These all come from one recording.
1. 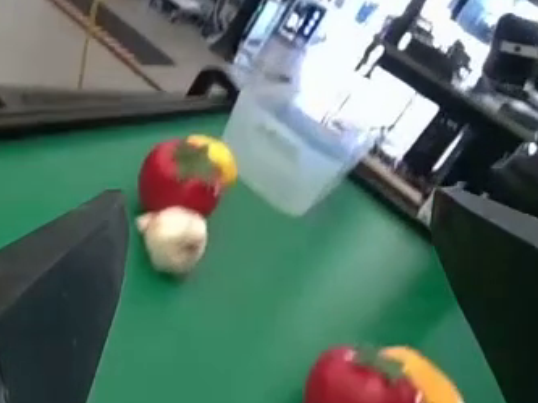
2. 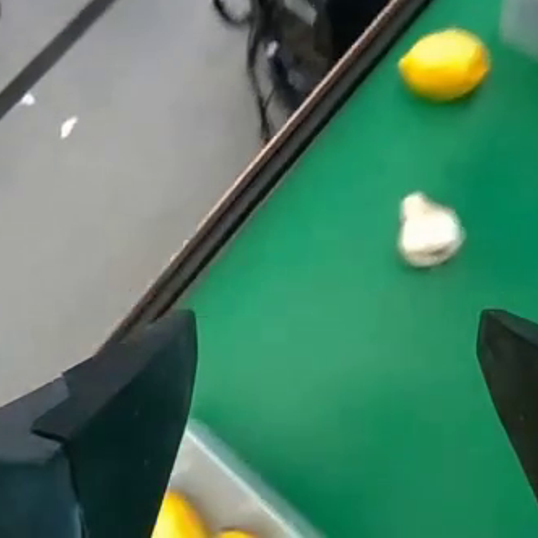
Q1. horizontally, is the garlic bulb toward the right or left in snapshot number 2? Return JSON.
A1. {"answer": "right"}

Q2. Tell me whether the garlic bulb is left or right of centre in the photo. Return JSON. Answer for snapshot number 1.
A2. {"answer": "left"}

